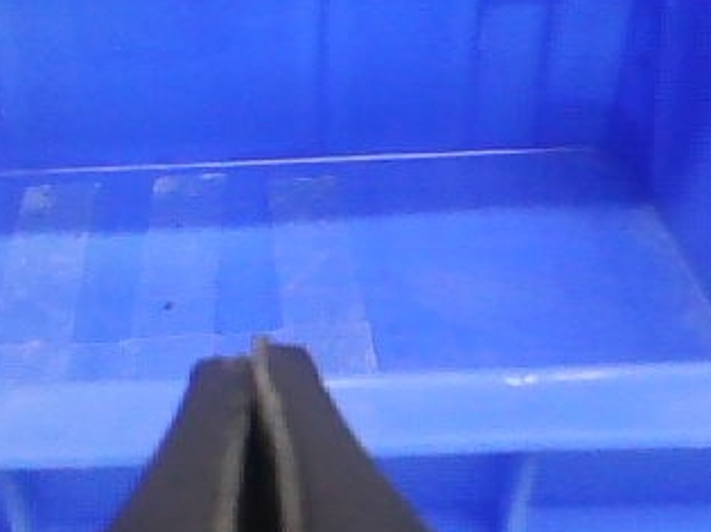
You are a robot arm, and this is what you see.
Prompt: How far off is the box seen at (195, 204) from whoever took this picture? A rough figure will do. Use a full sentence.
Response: From the viewpoint of this photo, the box seen at (195, 204) is 44 centimeters away.

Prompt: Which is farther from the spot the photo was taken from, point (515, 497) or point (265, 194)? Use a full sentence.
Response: Between point (265, 194) and point (515, 497), the one that lies farther from the camera is point (265, 194).

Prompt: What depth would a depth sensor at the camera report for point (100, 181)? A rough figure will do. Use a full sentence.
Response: The camera is separated from point (100, 181) by 45 centimeters.

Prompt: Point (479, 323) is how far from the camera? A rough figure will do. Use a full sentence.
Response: In this image, the depth of point (479, 323) is roughly 39 centimeters.

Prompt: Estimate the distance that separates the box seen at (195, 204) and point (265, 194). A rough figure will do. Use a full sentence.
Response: The vector from the box seen at (195, 204) to point (265, 194) has a length of 3 centimeters.

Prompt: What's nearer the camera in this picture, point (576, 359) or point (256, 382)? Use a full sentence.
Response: Of the two, point (576, 359) and point (256, 382), the one nearest the camera is point (256, 382).

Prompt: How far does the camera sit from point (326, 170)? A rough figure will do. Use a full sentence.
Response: Point (326, 170) lies at roughly 46 centimeters from the camera.

